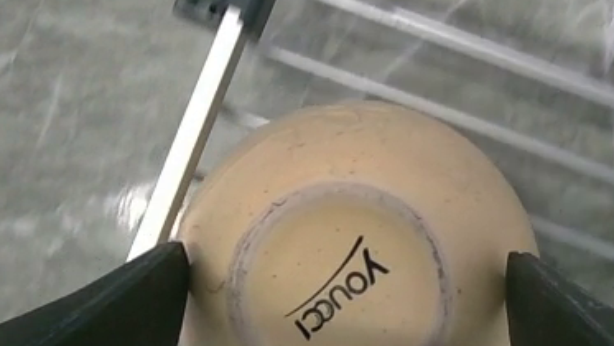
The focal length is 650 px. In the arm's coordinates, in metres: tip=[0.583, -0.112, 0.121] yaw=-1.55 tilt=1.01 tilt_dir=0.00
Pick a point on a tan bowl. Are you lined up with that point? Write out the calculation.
Tan bowl: at (351, 282)
Spot straight below the gripper: (347, 263)
Offset right in the image: about 0.002 m
Offset up in the image: about -0.004 m
Image right, in the arm's axes = (cos(yaw), sin(yaw)) = (cos(-1.55), sin(-1.55)) = (0.021, -1.000)
Image up, in the arm's axes = (-sin(yaw), cos(yaw)) = (1.000, 0.021)
Move = offset right * image right + offset up * image up = 0.002 * (0.021, -1.000) + (-0.004) * (1.000, 0.021) = (-0.004, -0.002) m
Goal = tip + move = (0.583, -0.112) + (-0.004, -0.002) = (0.579, -0.114) m
Length of the move = sqrt((-0.004)^2 + (-0.002)^2) = 0.004 m
Lined up (within 0.02 m)? 0.004 < 0.02, so yes
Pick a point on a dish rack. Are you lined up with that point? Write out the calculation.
Dish rack: at (507, 68)
Spot straight below the gripper: (347, 263)
Offset right in the image: about 0.061 m
Offset up in the image: about 0.079 m
Image right, in the arm's axes = (cos(yaw), sin(yaw)) = (cos(-1.55), sin(-1.55)) = (0.021, -1.000)
Image up, in the arm's axes = (-sin(yaw), cos(yaw)) = (1.000, 0.021)
Move = offset right * image right + offset up * image up = 0.061 * (0.021, -1.000) + 0.079 * (1.000, 0.021) = (0.080, -0.059) m
Goal = tip + move = (0.583, -0.112) + (0.080, -0.059) = (0.663, -0.171) m
Length of the move = sqrt(0.080^2 + (-0.059)^2) = 0.099 m
Lined up (within 0.02 m)? 0.099 >= 0.02, so no
